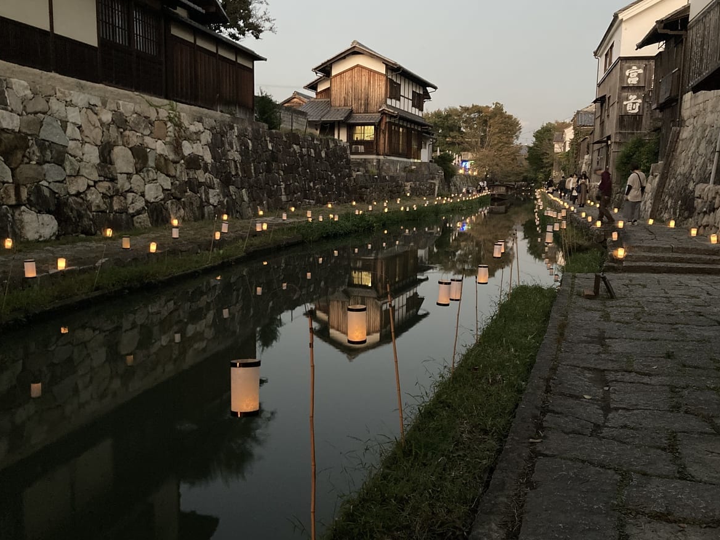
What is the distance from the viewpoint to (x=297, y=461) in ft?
14.9

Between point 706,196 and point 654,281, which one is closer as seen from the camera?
point 654,281

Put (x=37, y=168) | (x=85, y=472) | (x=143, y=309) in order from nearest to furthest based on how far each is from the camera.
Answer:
(x=85, y=472)
(x=143, y=309)
(x=37, y=168)

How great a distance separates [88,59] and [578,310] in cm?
1280

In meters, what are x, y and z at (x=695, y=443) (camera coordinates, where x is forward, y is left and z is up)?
(3.87, -2.24, -1.16)

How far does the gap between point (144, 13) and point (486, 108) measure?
53343mm

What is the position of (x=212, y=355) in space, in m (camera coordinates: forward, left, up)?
(7.24, 1.82, -1.05)

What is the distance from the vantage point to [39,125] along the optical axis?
40.8ft

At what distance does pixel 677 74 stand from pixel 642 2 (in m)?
13.7

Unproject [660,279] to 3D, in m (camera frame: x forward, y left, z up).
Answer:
(10.31, -5.32, -0.17)

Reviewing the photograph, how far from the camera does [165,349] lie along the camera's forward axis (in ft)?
24.2

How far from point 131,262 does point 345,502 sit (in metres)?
8.14

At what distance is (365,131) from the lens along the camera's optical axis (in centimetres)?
3881

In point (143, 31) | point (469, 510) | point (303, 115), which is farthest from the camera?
point (303, 115)

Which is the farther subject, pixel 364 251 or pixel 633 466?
pixel 364 251

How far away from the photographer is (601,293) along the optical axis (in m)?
9.04

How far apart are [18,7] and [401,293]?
984 cm

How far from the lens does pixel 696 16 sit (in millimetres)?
17451

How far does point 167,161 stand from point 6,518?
47.1ft

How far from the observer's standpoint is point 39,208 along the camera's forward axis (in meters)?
12.1

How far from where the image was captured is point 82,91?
46.1 ft

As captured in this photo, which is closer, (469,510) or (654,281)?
(469,510)

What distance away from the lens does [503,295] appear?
10.7 m
